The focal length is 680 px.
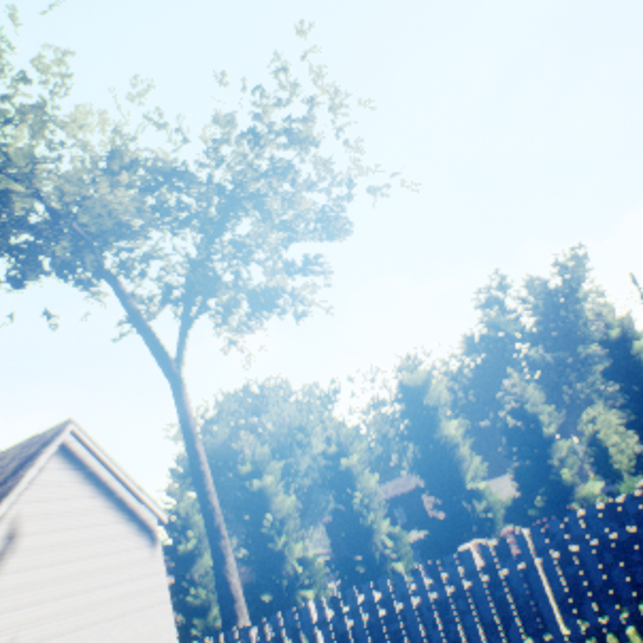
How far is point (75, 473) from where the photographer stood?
99.9 ft

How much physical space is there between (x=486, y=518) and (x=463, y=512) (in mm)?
1355

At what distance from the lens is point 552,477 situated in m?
34.3

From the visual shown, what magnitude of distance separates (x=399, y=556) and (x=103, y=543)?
51.4 feet

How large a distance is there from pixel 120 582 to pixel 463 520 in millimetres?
16417

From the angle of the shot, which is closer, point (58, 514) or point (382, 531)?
point (58, 514)

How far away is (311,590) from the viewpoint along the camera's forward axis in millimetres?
38931

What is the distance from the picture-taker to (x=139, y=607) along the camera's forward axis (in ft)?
102

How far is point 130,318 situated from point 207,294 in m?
2.55

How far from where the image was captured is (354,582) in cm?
3787

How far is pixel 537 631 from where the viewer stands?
745cm

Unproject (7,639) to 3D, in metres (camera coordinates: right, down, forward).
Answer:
(-10.34, 10.21, 25.30)

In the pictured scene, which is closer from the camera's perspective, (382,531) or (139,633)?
(139,633)

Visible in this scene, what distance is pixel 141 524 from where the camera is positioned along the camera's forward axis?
32.9 m

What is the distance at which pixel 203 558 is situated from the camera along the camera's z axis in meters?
43.5

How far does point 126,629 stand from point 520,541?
26.3m

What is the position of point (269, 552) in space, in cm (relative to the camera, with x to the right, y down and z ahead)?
(-273, 1233, 4073)

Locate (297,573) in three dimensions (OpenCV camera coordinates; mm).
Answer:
(-1169, 13389, 40472)

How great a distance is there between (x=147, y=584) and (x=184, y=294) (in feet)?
52.2

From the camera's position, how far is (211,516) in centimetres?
2085
